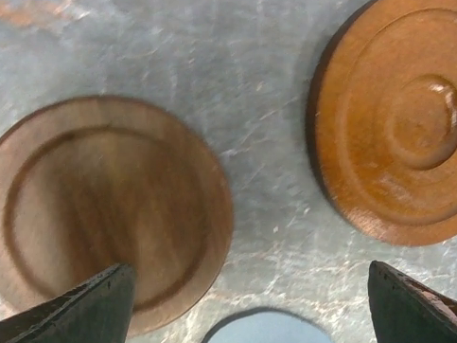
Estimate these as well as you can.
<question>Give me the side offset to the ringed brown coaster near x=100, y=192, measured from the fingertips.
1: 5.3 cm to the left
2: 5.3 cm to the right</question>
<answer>1</answer>
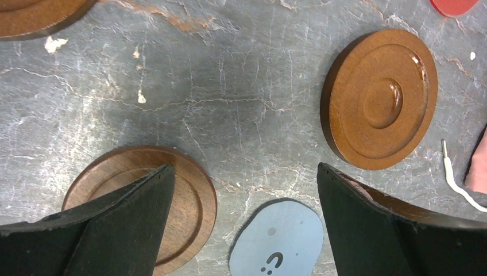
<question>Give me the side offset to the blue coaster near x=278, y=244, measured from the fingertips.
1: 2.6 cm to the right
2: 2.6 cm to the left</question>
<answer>1</answer>
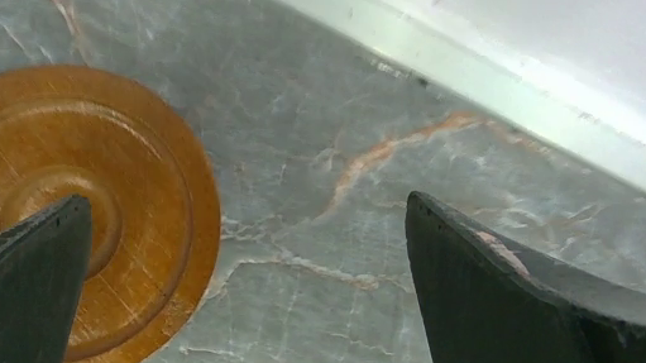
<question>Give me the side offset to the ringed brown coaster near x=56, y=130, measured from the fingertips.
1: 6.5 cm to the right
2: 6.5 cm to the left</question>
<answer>2</answer>
